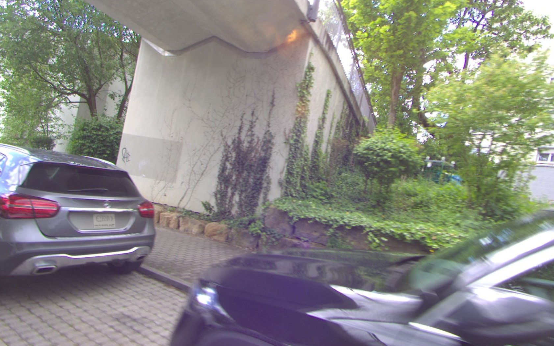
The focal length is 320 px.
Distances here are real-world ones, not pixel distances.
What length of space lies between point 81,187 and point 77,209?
1.84 feet

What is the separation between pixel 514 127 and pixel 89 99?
16176 mm

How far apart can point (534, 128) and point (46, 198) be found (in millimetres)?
6795

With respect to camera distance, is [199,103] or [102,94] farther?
[102,94]

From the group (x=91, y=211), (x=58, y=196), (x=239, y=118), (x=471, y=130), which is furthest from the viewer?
(x=239, y=118)

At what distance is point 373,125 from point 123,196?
551 inches

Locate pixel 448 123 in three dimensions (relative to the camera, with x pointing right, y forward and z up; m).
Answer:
(3.47, 6.41, 0.96)

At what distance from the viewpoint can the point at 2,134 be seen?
50.3ft

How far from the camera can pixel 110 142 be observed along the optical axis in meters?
11.6

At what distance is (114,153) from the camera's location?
1173 centimetres

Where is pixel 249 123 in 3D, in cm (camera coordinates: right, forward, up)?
(-68, 827, 121)

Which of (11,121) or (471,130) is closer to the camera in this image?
(471,130)

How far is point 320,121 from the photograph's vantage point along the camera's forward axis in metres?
9.26

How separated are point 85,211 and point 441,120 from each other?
19.8ft

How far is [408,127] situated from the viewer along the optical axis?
14.3 metres

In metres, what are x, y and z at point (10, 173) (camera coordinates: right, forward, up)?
(-2.72, 3.44, -0.01)

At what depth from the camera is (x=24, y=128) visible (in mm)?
15993

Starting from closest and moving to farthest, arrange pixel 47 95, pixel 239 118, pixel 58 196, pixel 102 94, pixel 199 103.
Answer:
pixel 58 196
pixel 239 118
pixel 199 103
pixel 47 95
pixel 102 94

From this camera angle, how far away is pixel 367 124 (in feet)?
48.0

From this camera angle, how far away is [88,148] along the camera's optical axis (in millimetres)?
11347

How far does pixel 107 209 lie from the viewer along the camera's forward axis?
3647 millimetres

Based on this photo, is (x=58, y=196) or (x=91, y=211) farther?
(x=91, y=211)

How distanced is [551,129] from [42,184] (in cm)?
761
